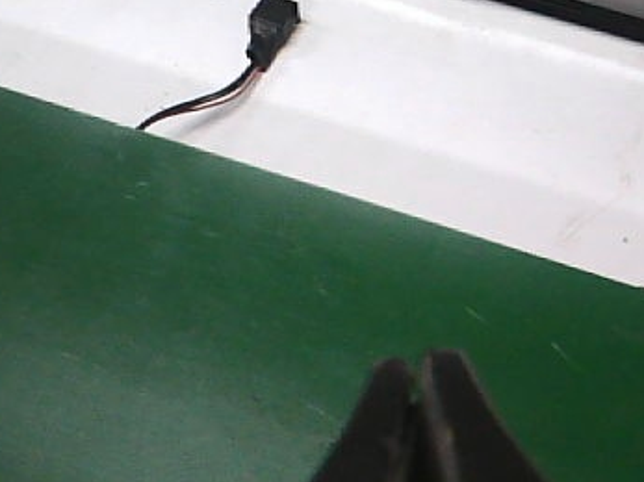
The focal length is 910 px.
Tell me how far into the scene the surface at (275, 279) sits, measured from the camera.
12.8 inches
Find the depth of the surface at (25, 227).
13.4 inches
Out of the surface at (557, 2) and the surface at (273, 334), which is closer in?
the surface at (273, 334)
